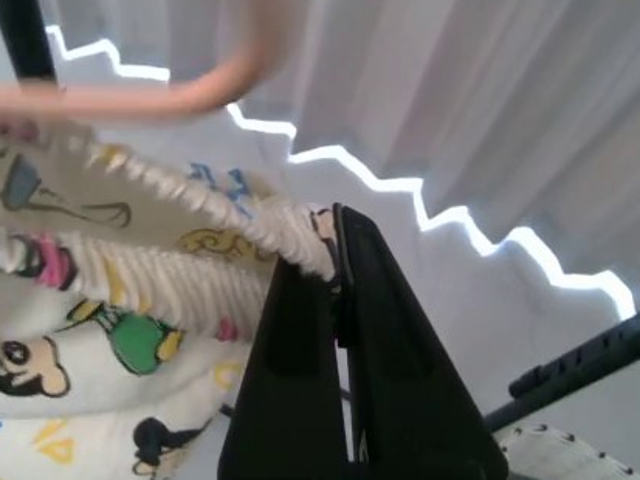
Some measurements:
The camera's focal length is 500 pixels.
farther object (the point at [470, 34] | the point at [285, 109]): point at [285, 109]
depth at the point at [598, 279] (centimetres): 133
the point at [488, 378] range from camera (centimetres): 118
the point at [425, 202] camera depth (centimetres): 137
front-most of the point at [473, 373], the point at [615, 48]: point at [615, 48]
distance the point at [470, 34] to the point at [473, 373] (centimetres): 73
